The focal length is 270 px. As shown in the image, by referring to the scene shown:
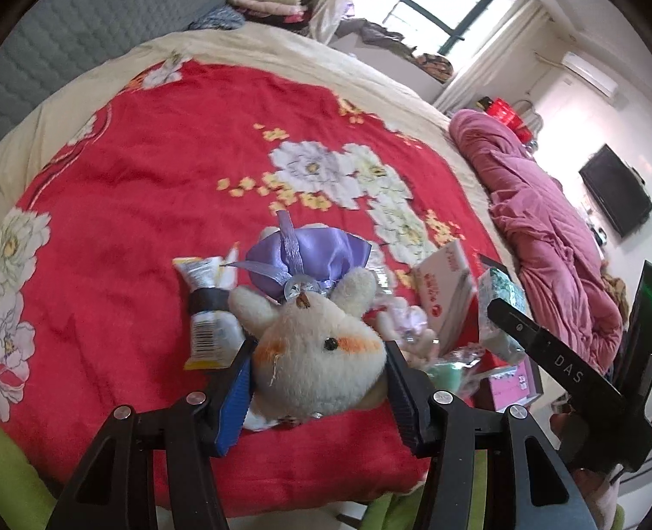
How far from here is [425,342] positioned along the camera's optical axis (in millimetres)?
257

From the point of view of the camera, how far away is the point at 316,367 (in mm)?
90

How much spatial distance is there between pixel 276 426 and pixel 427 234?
0.400 metres

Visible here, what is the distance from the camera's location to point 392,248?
0.369m

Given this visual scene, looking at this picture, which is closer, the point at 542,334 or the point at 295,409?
the point at 295,409

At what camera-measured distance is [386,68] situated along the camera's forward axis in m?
2.257

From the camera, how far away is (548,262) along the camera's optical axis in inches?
21.47

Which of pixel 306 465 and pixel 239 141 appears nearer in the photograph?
pixel 306 465

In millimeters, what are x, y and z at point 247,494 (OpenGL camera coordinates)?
(-61, -177, -141)

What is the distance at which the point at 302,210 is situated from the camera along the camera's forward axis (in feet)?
1.088

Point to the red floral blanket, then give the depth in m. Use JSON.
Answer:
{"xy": [155, 176], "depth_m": 0.251}

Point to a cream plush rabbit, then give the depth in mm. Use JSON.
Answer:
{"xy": [319, 357], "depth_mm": 91}

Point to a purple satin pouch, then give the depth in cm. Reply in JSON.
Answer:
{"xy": [310, 254], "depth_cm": 12.0}

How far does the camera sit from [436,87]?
2404 mm

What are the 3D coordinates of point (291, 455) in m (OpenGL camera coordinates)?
(-0.027, -0.151, -0.171)

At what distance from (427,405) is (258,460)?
0.531 feet

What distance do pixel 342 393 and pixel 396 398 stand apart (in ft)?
0.065

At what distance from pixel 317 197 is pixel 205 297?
223 millimetres

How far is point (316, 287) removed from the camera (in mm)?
114

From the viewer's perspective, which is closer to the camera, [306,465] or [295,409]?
[295,409]

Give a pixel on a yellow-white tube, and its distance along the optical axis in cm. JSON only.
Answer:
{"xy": [207, 318], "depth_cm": 18.2}
